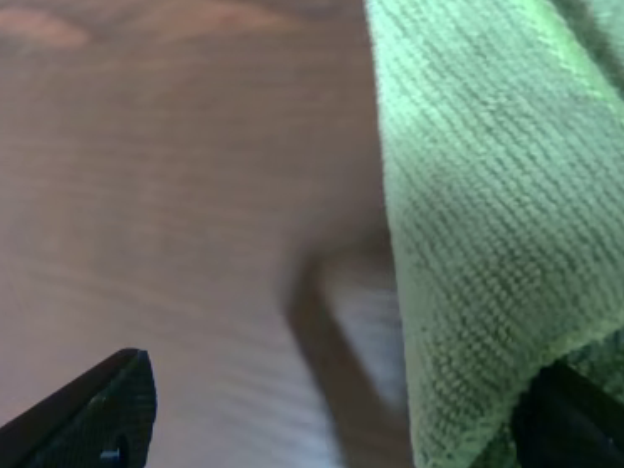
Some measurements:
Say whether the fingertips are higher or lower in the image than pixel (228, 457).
Higher.

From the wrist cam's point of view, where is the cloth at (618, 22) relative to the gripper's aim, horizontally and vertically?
Right: 2 inches / up: 2 inches.

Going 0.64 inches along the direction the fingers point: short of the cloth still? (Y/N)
Y.

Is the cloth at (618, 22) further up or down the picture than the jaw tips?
Up.

